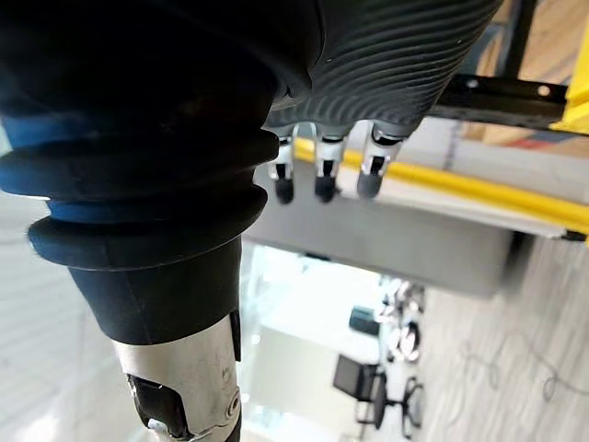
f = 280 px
Question: Find the distance between the point at column 547, row 244 and the camera. Use a full sentence.
Answer: The point at column 547, row 244 is at a depth of 1.111 m.

Question: the depth at the point at column 555, row 398? Use a full sentence.
Answer: The point at column 555, row 398 is at a depth of 0.923 m.

Question: Please tell me the depth of the point at column 433, row 72 as seen from the camera. Use a full sentence.
Answer: The point at column 433, row 72 is at a depth of 0.077 m.

